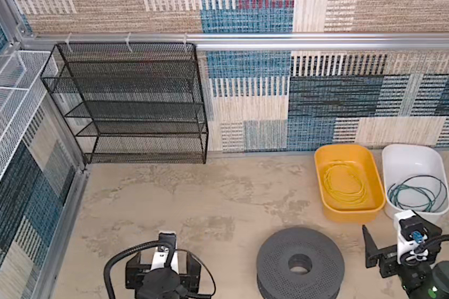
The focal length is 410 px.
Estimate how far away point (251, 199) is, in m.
1.14
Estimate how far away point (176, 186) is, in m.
1.17
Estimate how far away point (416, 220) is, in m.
0.78
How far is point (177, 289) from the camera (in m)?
0.64
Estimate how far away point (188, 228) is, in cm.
106.2
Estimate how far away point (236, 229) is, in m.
1.08
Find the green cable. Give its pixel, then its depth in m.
(418, 193), 1.136 m
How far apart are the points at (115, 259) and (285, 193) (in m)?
0.61
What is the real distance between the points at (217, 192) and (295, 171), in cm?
24.1
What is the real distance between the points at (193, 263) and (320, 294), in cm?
28.3
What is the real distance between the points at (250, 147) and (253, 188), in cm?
17.0
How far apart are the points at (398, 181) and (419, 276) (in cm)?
51.1
